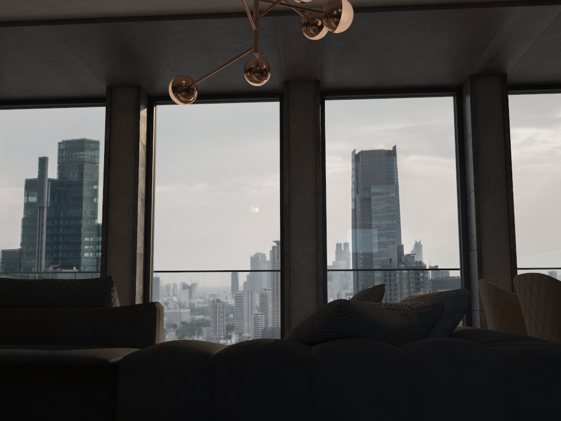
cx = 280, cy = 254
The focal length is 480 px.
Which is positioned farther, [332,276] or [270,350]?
[332,276]

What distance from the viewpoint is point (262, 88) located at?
207 inches

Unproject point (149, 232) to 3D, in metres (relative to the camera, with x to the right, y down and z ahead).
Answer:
(-1.43, -0.24, 5.29)

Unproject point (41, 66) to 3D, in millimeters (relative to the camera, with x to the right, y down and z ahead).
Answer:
(-2352, -1851, 4758)

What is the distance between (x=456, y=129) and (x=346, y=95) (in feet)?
4.08

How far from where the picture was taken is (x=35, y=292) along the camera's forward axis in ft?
4.48

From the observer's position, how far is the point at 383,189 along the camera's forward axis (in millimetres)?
5215

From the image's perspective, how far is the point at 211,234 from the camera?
5282 millimetres

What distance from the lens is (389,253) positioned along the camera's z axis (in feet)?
16.9

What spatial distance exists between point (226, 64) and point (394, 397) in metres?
2.43

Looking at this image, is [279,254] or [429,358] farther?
[279,254]

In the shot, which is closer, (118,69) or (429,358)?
(429,358)

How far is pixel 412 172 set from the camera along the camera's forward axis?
522cm

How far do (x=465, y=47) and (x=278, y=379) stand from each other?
438cm

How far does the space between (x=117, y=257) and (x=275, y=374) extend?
14.3 ft

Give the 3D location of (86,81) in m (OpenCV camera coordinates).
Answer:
(-2.03, -1.82, 5.08)

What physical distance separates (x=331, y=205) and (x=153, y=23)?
2.45 metres

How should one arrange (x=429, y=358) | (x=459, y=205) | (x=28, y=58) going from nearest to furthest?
1. (x=429, y=358)
2. (x=28, y=58)
3. (x=459, y=205)

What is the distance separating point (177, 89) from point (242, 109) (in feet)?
7.58

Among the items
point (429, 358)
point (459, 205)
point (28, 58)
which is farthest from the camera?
point (459, 205)

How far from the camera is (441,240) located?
5.12 m

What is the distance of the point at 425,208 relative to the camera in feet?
17.0

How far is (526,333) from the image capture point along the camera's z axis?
287 centimetres
